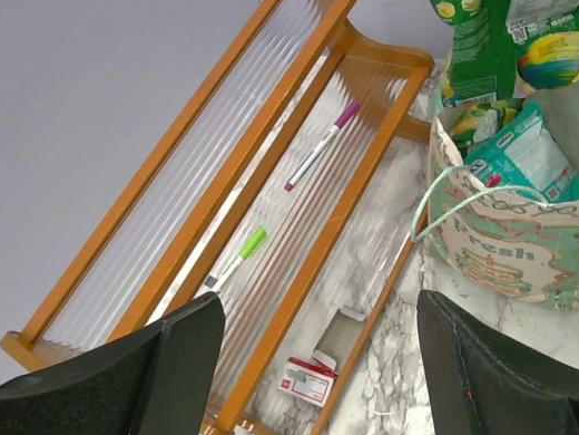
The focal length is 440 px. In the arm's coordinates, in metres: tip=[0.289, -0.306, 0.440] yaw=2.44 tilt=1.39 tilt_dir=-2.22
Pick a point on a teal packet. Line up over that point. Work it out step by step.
Teal packet: at (522, 156)
Going straight down, the gripper lands at: (433, 433)
Offset right in the picture ~ 0.132 m
Offset up in the picture ~ 0.239 m
Picture right, in the arm's axes = (cos(yaw), sin(yaw)) = (cos(2.44), sin(2.44)) = (-0.764, 0.645)
Picture up, in the arm's axes = (-sin(yaw), cos(yaw)) = (-0.645, -0.764)
Move = offset right * picture right + offset up * picture up = 0.132 * (-0.764, 0.645) + 0.239 * (-0.645, -0.764) = (-0.255, -0.097) m
Goal = tip + move = (0.289, -0.306) + (-0.255, -0.097) = (0.034, -0.403) m
Length of the move = sqrt((-0.255)**2 + (-0.097)**2) = 0.273 m
Lined up already (within 0.02 m)? 0.273 >= 0.02, so no
